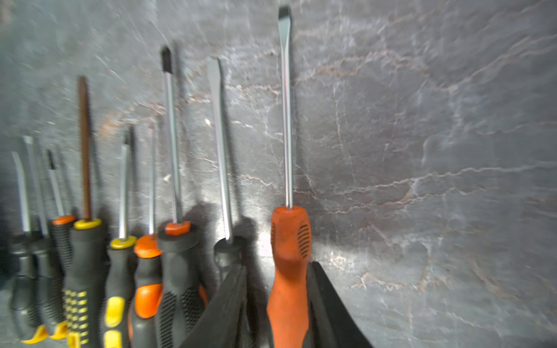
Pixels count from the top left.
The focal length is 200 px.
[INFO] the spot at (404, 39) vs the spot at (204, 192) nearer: spot at (404, 39)
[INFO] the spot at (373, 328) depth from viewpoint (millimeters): 119
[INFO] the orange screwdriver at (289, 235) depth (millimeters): 100
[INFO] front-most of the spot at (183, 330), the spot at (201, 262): spot at (183, 330)
